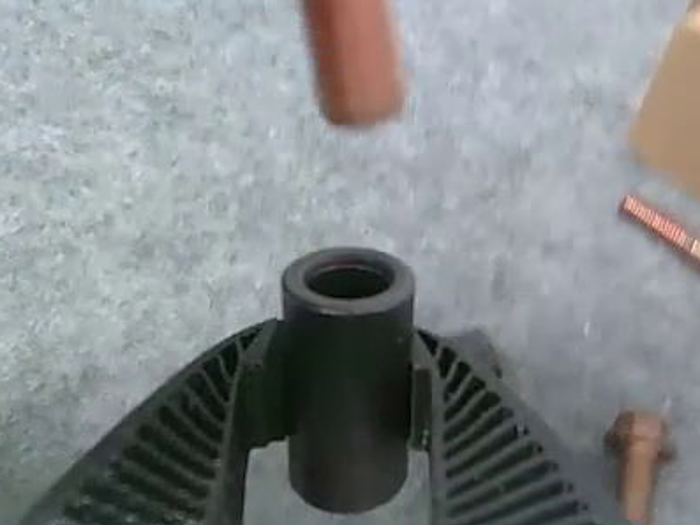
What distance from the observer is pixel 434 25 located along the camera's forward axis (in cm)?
34.4

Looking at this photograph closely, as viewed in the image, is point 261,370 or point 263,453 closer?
point 261,370

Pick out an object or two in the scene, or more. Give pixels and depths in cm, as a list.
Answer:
- black sleeve (344, 404): 11.9 cm

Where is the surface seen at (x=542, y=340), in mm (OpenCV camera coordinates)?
(64, 26, 264)

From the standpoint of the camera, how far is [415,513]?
0.23m

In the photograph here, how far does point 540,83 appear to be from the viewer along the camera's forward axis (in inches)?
12.89

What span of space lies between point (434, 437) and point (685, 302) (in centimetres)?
20.0

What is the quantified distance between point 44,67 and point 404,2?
6.07 inches

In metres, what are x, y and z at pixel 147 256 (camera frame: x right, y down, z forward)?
(-0.069, -0.002, 0.275)

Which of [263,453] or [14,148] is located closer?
[263,453]

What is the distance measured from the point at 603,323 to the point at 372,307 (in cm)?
17.6

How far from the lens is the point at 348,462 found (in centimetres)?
12.5

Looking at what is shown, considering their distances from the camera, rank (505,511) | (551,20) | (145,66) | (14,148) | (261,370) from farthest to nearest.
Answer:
(551,20) > (145,66) > (14,148) > (261,370) > (505,511)

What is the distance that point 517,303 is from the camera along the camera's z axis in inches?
10.66

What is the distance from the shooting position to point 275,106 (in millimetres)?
314

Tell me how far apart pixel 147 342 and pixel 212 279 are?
1.17 inches

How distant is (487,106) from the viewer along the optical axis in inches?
12.56

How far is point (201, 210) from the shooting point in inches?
11.28
